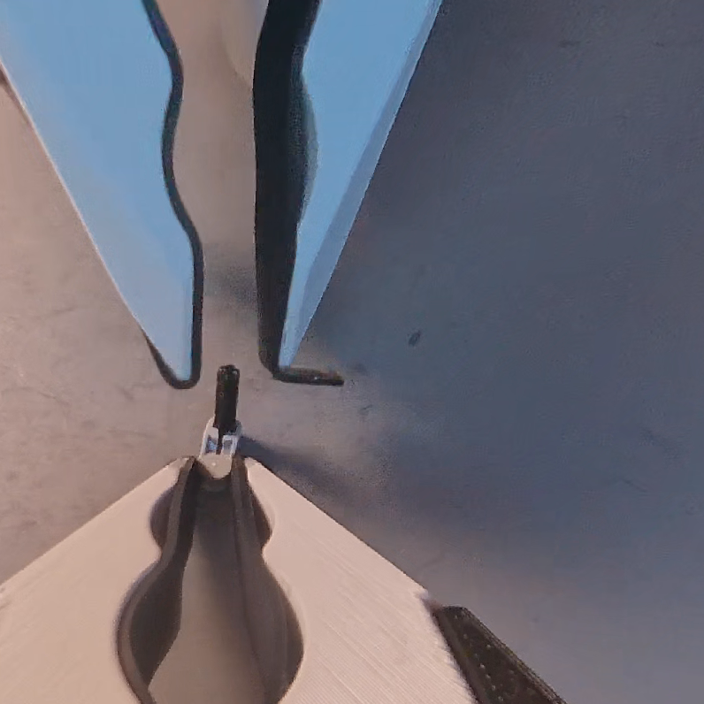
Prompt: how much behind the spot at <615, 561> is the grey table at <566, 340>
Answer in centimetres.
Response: 2.4 cm.

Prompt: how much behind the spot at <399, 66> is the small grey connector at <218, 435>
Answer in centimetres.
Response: 2.5 cm.

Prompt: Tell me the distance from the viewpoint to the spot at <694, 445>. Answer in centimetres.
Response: 17.0 cm.

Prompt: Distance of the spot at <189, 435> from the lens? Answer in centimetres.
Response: 15.5 cm.

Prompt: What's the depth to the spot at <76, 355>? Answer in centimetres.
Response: 16.0 cm.

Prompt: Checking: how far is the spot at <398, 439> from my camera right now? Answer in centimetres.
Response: 16.1 cm.

